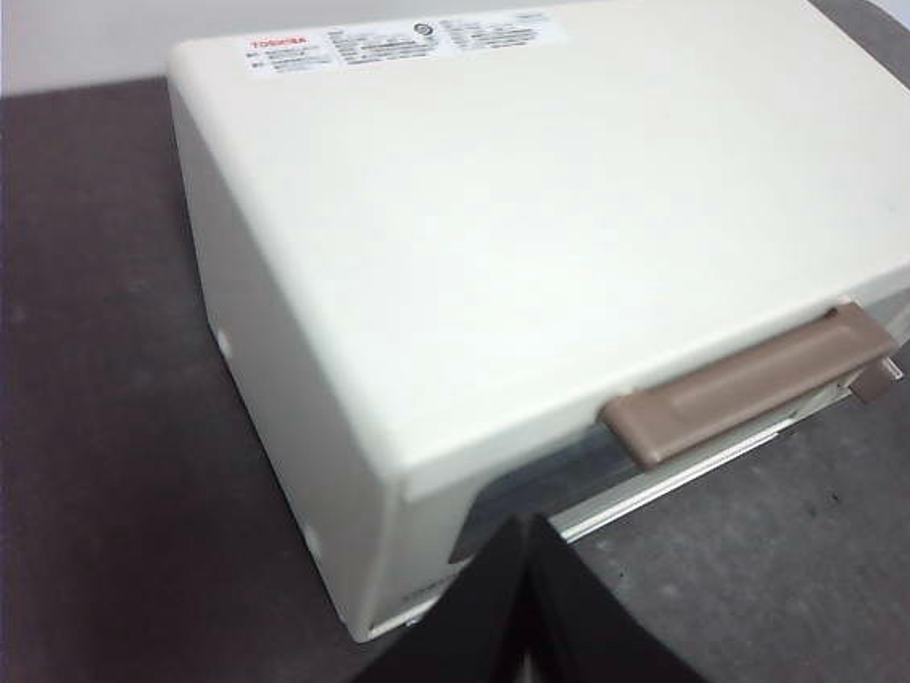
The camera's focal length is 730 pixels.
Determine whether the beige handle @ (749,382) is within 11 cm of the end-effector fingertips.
No
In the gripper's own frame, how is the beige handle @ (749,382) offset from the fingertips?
8.0 cm to the right; 3.1 cm down; 14.4 cm forward
